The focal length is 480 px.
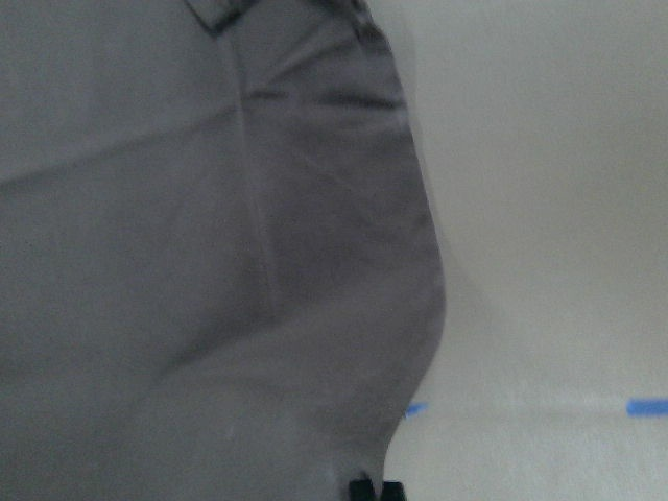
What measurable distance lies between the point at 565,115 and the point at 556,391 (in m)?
0.164

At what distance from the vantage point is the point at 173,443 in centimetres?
29.0

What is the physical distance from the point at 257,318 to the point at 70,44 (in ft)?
0.731

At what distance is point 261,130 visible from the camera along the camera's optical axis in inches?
12.58

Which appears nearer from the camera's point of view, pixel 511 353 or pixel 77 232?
pixel 511 353

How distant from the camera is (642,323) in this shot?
27.8 cm

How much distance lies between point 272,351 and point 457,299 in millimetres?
120

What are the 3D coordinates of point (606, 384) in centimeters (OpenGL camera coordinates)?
(16.1, -8.0, -28.5)

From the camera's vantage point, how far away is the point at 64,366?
308mm

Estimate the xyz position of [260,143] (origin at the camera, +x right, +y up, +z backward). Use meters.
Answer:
(-0.050, 0.070, -0.320)

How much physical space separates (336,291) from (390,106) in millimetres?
121

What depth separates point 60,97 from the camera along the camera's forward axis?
323 mm

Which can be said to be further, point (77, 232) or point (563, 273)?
point (77, 232)

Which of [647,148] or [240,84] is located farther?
[240,84]

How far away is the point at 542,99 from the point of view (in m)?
0.281

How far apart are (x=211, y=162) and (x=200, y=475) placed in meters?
0.194

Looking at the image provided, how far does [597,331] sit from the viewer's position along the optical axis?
0.284m

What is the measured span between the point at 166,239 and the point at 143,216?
2.2 cm

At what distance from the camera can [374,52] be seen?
0.301m

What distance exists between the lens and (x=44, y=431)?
294mm

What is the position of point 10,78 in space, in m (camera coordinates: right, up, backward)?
(-0.217, 0.114, -0.321)
